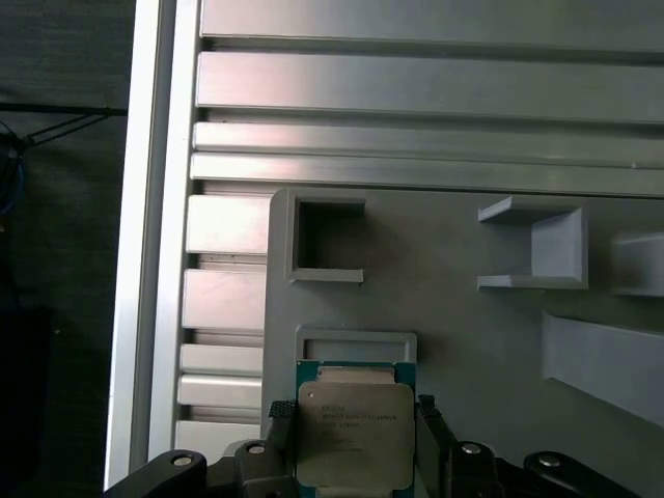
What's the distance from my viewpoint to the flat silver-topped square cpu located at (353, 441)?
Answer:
~5.8 inches
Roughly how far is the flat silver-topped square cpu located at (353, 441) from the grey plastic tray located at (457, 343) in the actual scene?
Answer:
~3.3 inches
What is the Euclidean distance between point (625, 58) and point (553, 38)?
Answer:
~1.6 inches
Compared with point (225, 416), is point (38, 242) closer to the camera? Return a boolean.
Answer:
False
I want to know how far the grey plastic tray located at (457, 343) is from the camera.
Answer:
~8.2 inches
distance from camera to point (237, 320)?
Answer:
~8.6 inches
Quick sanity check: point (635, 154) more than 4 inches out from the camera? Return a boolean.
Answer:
True
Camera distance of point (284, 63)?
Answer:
~8.8 inches
